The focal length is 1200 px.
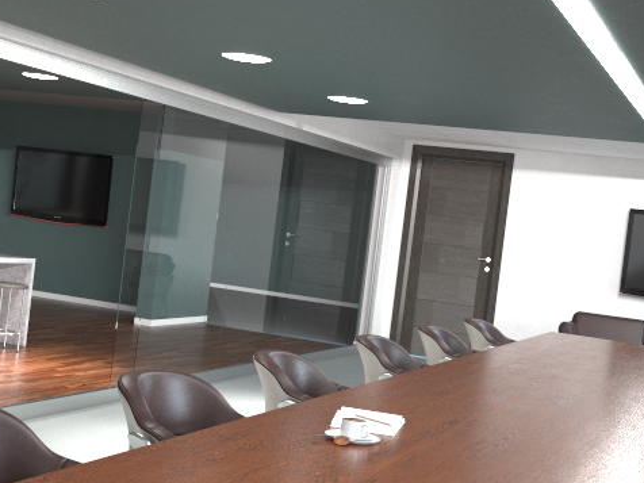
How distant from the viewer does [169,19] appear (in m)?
5.03

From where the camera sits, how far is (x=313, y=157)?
1014 cm

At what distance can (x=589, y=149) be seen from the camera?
11035mm

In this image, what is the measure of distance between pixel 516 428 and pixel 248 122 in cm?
536

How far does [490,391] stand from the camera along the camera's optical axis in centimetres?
454

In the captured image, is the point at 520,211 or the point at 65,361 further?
the point at 520,211

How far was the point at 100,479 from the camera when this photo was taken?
237 cm

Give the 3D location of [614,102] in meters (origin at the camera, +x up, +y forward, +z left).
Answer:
(0.70, 6.11, -1.47)

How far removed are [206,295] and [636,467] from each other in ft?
17.8

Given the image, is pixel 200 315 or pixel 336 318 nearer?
pixel 200 315

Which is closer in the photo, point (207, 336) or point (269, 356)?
point (269, 356)

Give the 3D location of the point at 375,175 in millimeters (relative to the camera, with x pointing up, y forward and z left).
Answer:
(650, 11807, -520)

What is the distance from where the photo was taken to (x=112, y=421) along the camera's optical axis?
6732 millimetres

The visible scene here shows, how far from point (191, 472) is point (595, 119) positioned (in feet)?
16.4

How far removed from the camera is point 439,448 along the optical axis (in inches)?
126

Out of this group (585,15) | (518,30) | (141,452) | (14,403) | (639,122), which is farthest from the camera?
(639,122)

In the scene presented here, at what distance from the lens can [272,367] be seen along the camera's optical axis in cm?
428

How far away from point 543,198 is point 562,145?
985 millimetres

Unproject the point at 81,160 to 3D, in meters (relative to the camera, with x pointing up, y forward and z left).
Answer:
(0.92, 13.47, 2.72)

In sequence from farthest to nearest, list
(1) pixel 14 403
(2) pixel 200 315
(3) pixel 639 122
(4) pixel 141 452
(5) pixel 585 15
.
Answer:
1. (2) pixel 200 315
2. (3) pixel 639 122
3. (1) pixel 14 403
4. (5) pixel 585 15
5. (4) pixel 141 452

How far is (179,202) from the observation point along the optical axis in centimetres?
790

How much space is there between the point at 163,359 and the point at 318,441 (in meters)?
4.99

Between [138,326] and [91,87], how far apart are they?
206 cm
